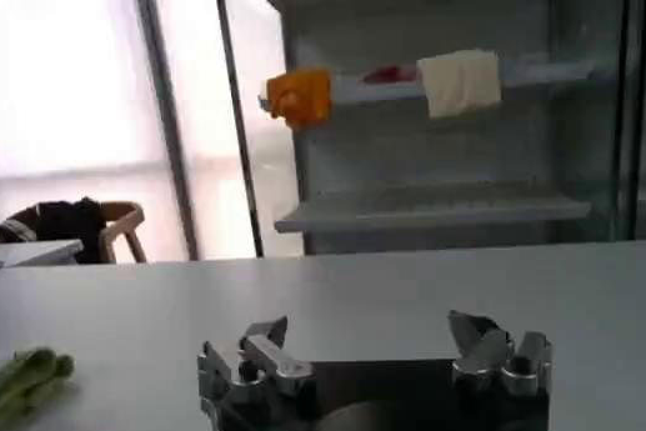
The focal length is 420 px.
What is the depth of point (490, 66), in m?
1.055
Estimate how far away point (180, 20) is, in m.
1.751
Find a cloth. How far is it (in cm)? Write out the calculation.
Position in the image: (462, 73)
Edge pixels: (425, 89), (498, 74)
Apparent span = √((498 - 425)² + (89 - 74)²) = 75 px
True span ≈ 18.9 cm
Distance from the camera = focal length · true span / apparent span = 420 · 18.9 / 75 = 105.8 cm
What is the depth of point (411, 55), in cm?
143.5
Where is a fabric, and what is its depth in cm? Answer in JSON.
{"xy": [26, 375], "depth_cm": 35.1}
